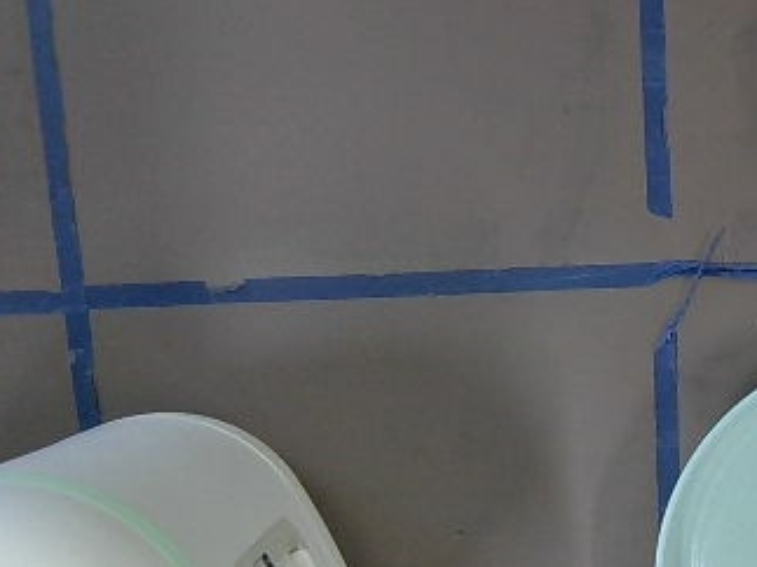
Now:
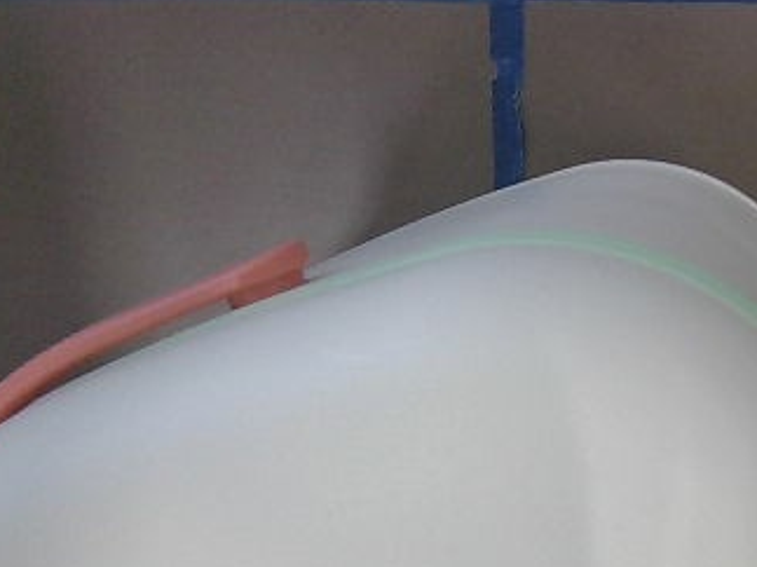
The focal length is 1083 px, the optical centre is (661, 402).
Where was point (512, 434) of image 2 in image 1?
out of view
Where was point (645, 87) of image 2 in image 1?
[179, 361]
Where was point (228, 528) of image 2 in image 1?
out of view
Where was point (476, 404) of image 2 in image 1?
out of view
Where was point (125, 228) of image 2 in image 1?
out of view
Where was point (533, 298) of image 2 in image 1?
out of view
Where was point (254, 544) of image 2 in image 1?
out of view
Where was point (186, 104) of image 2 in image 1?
out of view
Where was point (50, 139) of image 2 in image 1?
out of view
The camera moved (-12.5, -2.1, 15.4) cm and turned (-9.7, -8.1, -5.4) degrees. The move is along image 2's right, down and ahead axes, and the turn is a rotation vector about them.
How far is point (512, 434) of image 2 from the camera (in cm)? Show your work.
In image 1: out of view, so can't triangulate
Estimated depth: about 15.7 cm
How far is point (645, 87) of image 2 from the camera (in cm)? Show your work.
In image 1: (179, 361)
Lens distortion: small
With the camera's turn undone = (179, 361) rotated by (9.7, 8.1, 5.4) degrees = (358, 144)
Disparity in x = 358 - 645 = -287 px
Pixels from centre = 358 - 661 = -303 px
Depth = (focal length * move right - pixels from centre * move ahead) / disparity = (1083 * (-12.5) - (-303) * 15.4) / (-287) = (-13537.5 - (-4666.2)) / (-287) = -8871.3 / (-287) = 30.9 cm
